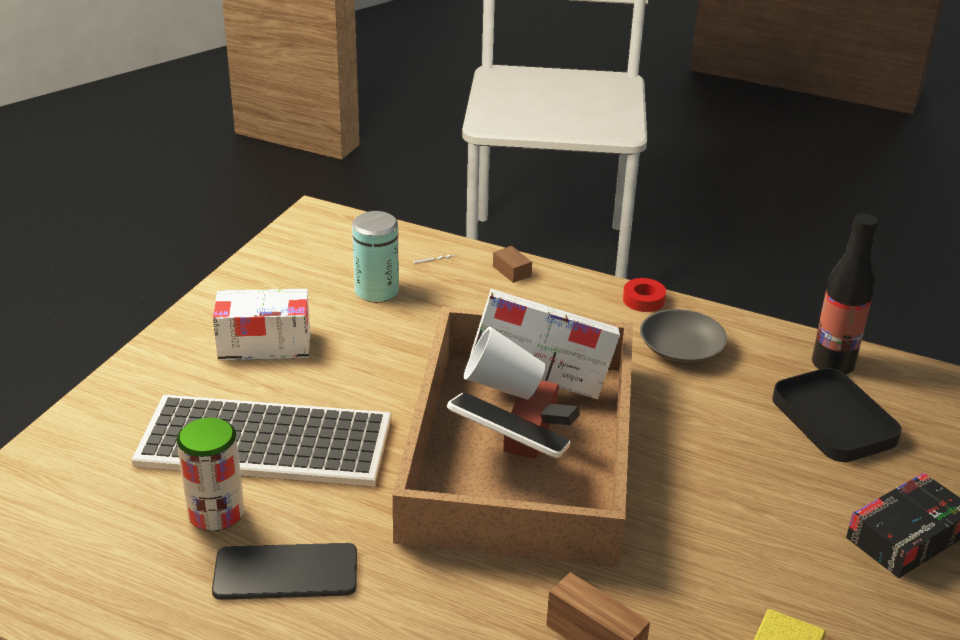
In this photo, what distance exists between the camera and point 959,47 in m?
4.69

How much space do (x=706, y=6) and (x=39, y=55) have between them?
2.22m

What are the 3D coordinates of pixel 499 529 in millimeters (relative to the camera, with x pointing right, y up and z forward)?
(22, -236, 1422)

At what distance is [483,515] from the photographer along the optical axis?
1.41 meters

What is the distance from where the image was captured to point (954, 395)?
170.9cm

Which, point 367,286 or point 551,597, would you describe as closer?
point 551,597

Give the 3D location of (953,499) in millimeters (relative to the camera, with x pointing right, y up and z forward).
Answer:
(555, -210, 1479)

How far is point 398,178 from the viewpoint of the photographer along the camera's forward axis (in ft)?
12.31

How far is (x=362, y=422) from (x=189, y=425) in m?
0.25

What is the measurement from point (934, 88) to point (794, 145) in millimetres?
741

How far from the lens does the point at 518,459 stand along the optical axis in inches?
62.04

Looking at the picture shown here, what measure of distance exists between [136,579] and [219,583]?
96 millimetres

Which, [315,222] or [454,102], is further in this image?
[454,102]

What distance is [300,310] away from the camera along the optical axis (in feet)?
5.62

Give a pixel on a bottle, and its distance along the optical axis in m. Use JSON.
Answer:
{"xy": [847, 301], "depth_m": 1.673}

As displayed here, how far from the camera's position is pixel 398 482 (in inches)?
56.28

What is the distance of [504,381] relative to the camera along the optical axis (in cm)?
156.8
